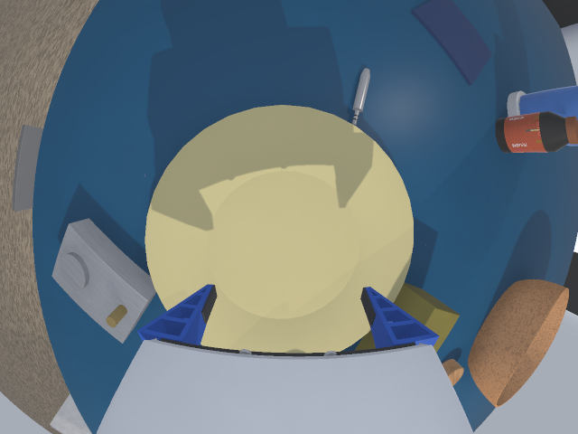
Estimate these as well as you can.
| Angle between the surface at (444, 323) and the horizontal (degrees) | 0° |
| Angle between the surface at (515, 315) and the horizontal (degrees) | 81° |
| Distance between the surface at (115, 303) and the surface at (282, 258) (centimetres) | 14.4 cm |
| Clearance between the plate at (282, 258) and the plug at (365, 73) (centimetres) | 1.4 cm |
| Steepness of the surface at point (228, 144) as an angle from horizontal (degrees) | 17° |
